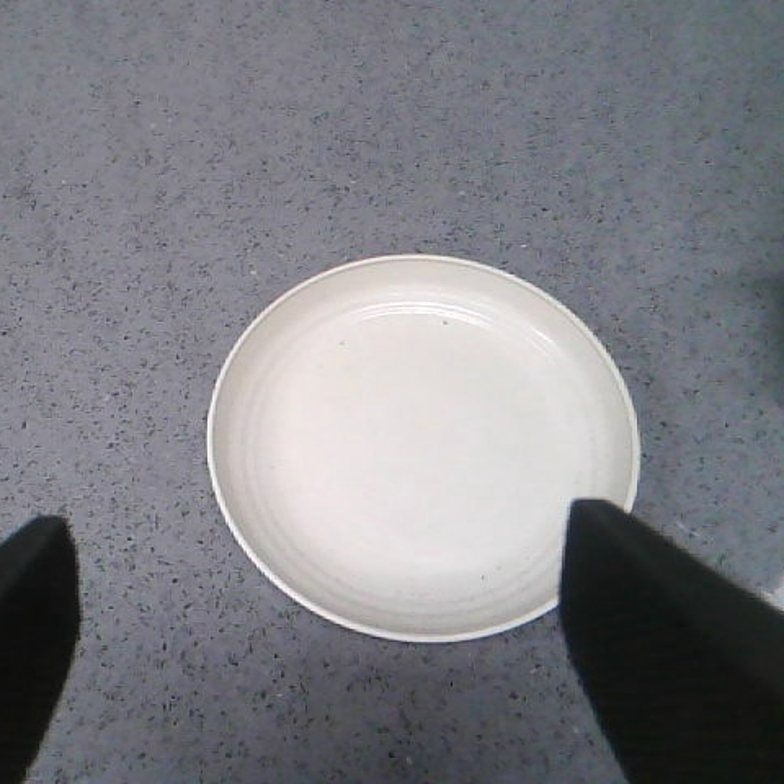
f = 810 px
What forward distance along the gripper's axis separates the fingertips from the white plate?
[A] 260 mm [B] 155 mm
[A] 260 mm
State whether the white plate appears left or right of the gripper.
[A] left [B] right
[B] right
